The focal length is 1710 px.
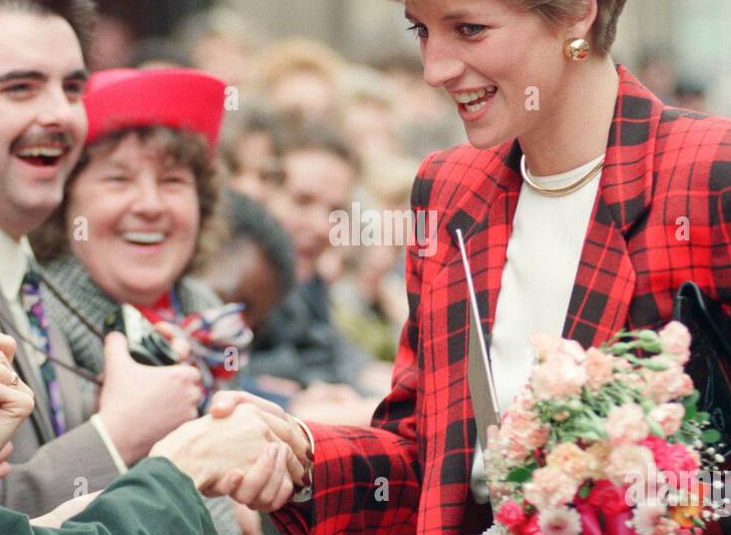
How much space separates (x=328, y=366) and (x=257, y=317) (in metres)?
0.59

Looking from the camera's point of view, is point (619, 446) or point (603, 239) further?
point (603, 239)

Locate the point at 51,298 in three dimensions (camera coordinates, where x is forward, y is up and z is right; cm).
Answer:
(394, -7, -72)

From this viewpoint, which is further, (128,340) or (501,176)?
(128,340)

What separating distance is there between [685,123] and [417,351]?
727 millimetres

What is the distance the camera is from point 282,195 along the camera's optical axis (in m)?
6.46

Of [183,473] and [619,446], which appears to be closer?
[619,446]

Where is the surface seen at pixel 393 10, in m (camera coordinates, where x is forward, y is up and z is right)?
(14.48, 2.18, 0.24)

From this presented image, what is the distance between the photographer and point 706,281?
9.30 ft

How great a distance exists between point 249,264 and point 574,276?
2.70 meters

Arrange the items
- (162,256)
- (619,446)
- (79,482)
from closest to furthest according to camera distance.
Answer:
1. (619,446)
2. (79,482)
3. (162,256)

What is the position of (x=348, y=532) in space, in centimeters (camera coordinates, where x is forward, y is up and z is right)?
(330, -51, -3)

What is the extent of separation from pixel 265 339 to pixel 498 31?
124 inches

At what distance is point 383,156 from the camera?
25.3 ft

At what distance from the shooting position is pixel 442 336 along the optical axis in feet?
10.2

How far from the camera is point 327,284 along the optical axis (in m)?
6.70

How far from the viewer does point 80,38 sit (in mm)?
3931

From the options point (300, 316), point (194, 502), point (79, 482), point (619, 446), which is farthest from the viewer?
point (300, 316)

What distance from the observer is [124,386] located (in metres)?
3.61

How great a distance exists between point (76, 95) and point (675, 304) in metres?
1.61

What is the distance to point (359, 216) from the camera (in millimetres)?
6631

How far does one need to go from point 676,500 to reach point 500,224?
0.81 metres

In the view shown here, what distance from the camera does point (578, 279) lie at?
2.91 meters
